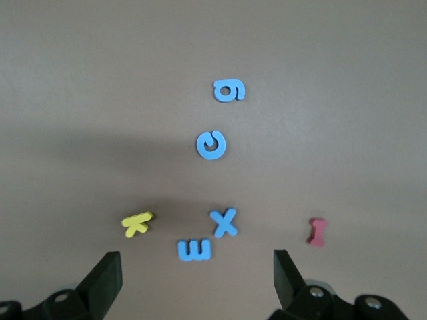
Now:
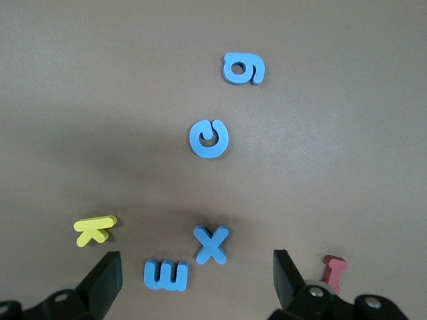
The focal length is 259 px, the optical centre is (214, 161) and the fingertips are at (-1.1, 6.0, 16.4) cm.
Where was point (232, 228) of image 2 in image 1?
[238, 208]
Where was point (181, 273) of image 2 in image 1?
[205, 246]
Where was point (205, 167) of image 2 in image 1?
[211, 165]
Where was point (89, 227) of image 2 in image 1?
[133, 222]
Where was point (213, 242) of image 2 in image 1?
[225, 220]
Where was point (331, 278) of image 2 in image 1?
[316, 233]
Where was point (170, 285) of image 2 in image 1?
[198, 256]
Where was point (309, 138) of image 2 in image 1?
[285, 133]
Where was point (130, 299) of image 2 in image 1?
[170, 271]
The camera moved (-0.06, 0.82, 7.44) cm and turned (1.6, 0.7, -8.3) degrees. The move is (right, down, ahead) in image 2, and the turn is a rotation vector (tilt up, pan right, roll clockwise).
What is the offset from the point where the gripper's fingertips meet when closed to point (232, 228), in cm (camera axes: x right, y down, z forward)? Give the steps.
Match in image 1: (238, 208)
Lens distortion: small
Corrected for the turn = (238, 208) rotated by (-1.6, -0.7, 8.3) degrees = (227, 218)
Shift in y = 218 - 228 = -10 px
Pixels from centre = 218 - 161 = 57 px
Depth = (focal length · move down - pixels from centre · move ahead) / shift = (259 · 0.82 - 57 · 7.44) / (-10) = (212.38 - 424.08) / (-10) = -211.7 / (-10) = 21.2 cm
Right of the camera = (x - centre x) · depth / focal length = (232 - 214) · 21.2 / 259 = 1.5 cm
Down from the camera = (y - centre y) · depth / focal length = (228 - 161) · 21.2 / 259 = 5.5 cm
Offset = (right, down, depth) - fingertips = (1.5, 5.5, 21.2) - (-1.1, 6.0, 16.4) = (2.6, -0.5, 4.8) cm
Is that point where the fingertips would close? no
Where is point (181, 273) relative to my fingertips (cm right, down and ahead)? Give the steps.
Match in image 1: (205, 246)
Lens distortion: small
Corrected for the turn = (205, 246) rotated by (-1.6, -0.7, 8.3) degrees = (189, 252)
Shift in y = 252 - 273 = -21 px
Pixels from centre = 252 - 161 = 91 px
Depth = (focal length · move down - pixels from centre · move ahead) / shift = (259 · 0.82 - 91 · 7.44) / (-21) = (212.38 - 677.04) / (-21) = -464.66 / (-21) = 22.1 cm
Right of the camera = (x - centre x) · depth / focal length = (181 - 214) · 22.1 / 259 = -2.8 cm
Down from the camera = (y - centre y) · depth / focal length = (273 - 161) · 22.1 / 259 = 9.6 cm
Offset = (right, down, depth) - fingertips = (-2.8, 9.6, 22.1) - (-1.1, 6.0, 16.4) = (-1.7, 3.6, 5.7) cm
Is that point where the fingertips would close? no
